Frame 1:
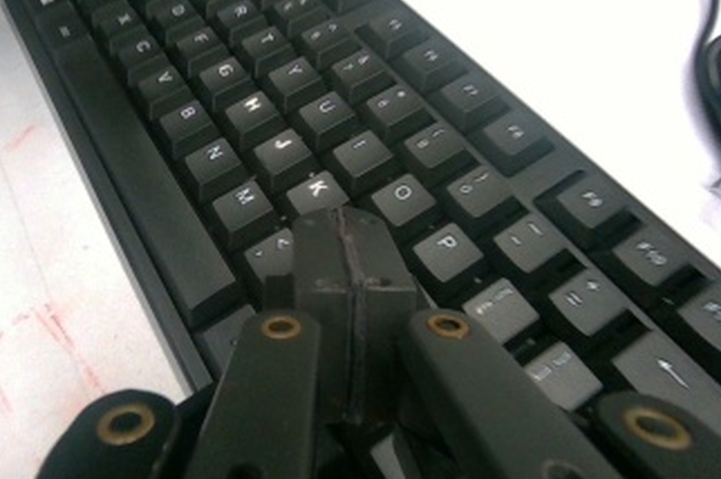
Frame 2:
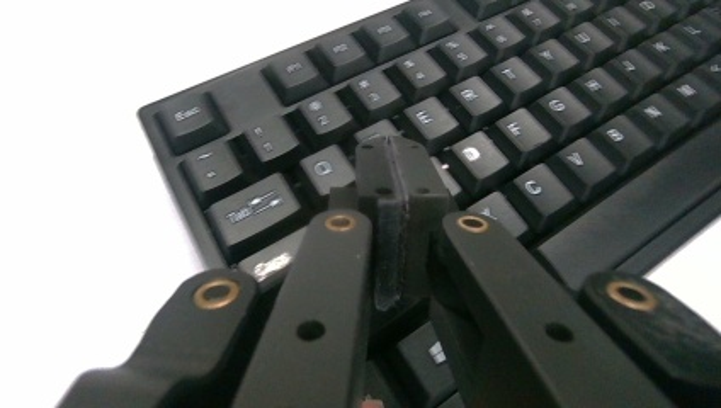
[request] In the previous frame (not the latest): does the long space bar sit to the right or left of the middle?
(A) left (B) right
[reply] (A)
